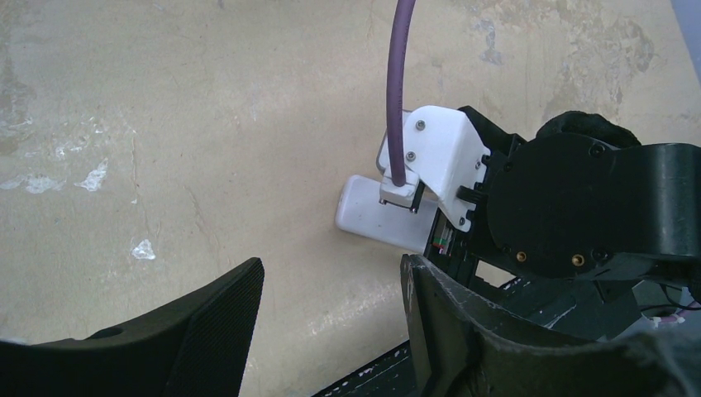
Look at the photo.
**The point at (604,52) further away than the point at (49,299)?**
Yes

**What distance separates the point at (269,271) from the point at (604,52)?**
51.8 cm

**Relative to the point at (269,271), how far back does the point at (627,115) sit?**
15.8 cm

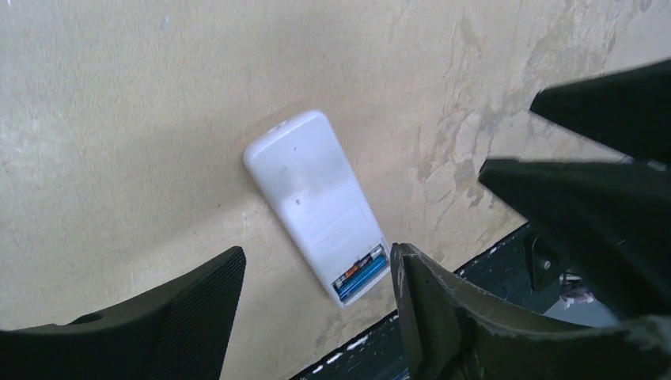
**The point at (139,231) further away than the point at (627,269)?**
Yes

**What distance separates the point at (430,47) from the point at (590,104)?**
12.3 cm

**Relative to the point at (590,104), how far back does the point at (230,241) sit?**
5.5 cm

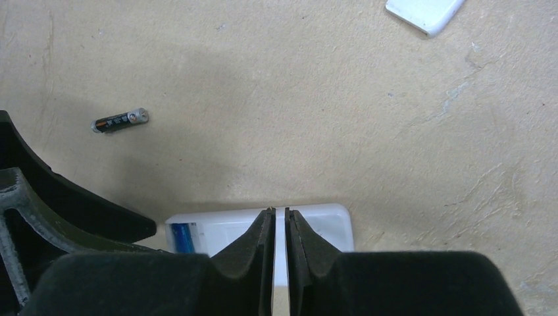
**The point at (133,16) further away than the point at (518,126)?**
Yes

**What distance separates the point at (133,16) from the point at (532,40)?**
24.9 cm

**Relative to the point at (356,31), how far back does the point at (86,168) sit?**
5.2 cm

